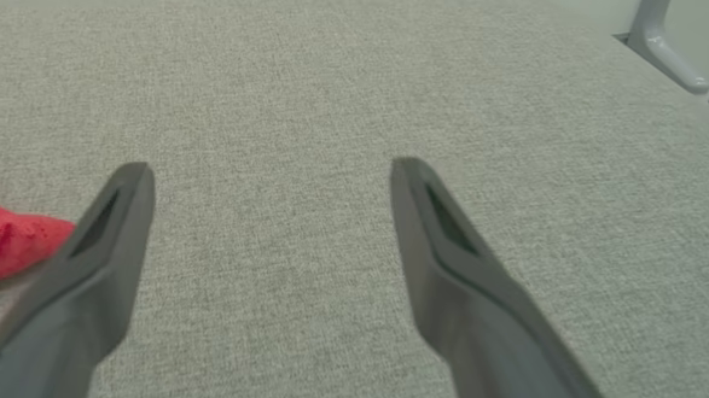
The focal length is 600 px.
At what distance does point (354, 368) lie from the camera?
201 millimetres

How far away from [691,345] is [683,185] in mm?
86

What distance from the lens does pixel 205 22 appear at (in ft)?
1.17

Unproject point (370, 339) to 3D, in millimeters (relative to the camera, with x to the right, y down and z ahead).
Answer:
(4, 46, 208)

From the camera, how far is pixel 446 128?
0.29 metres

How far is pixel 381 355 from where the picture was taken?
20.6 cm

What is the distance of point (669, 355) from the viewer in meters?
0.22

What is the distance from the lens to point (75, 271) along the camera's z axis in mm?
77

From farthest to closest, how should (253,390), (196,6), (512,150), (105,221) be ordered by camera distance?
1. (196,6)
2. (512,150)
3. (253,390)
4. (105,221)

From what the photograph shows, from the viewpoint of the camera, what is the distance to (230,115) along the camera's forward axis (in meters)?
0.28

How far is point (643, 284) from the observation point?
24.1 cm

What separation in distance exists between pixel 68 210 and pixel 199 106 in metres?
0.09

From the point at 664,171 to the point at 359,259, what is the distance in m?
0.15

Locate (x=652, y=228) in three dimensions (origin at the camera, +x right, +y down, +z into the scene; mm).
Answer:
(117, 11, 262)

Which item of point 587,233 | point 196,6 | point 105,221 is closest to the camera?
point 105,221

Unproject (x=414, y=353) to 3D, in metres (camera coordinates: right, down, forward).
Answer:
(0.018, 0.050, 0.207)

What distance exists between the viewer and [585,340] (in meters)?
0.22

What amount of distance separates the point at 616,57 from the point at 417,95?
0.14m

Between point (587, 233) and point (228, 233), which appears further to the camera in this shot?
point (587, 233)

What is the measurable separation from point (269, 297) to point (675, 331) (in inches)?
5.48

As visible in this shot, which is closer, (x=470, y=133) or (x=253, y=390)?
(x=253, y=390)

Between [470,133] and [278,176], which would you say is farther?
[470,133]

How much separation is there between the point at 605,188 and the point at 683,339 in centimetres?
7.1
